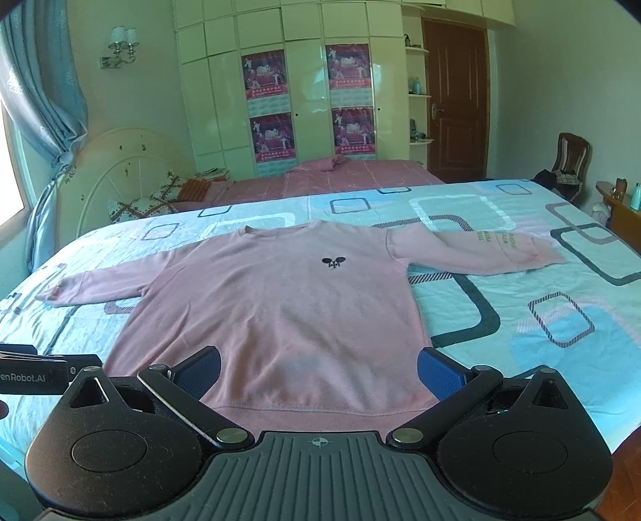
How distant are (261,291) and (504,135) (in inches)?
139.69

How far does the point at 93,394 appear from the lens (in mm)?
66

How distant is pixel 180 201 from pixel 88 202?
2.286 feet

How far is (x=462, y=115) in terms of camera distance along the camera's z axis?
110.01 inches

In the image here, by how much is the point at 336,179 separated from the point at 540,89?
91.73 inches

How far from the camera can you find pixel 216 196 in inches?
77.89

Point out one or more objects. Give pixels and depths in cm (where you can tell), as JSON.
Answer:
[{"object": "blue curtain", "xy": [44, 88]}, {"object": "small dark emblem", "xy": [333, 263], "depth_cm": 56.2}, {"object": "brown door", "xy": [457, 100], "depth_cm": 270.2}, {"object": "wooden chair", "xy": [569, 160]}, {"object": "cream wardrobe", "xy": [305, 100], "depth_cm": 233.6}]

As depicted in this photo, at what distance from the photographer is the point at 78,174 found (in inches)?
40.86

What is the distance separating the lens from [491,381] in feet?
0.252

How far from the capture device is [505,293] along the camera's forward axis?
433 mm

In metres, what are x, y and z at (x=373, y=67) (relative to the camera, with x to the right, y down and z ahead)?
(0.472, -1.872, 2.165)

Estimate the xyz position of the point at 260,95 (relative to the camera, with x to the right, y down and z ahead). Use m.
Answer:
(-0.540, -1.628, 2.283)

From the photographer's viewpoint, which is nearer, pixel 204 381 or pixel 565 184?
pixel 204 381

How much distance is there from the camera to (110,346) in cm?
40.6

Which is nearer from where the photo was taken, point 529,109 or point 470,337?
point 470,337

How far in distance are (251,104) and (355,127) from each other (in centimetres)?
97.1

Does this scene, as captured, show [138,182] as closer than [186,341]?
No

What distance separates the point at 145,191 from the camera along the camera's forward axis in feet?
5.479
